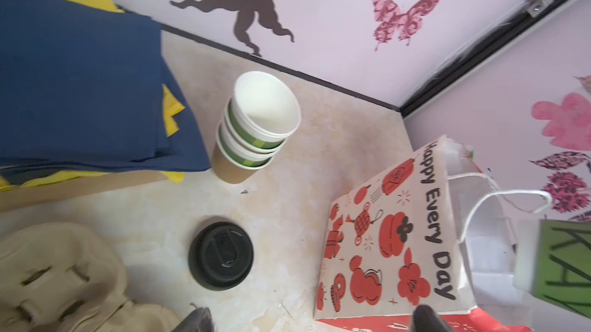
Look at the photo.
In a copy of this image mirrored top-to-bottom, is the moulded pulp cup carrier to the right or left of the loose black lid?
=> Left
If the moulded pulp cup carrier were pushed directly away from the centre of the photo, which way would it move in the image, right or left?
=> Left
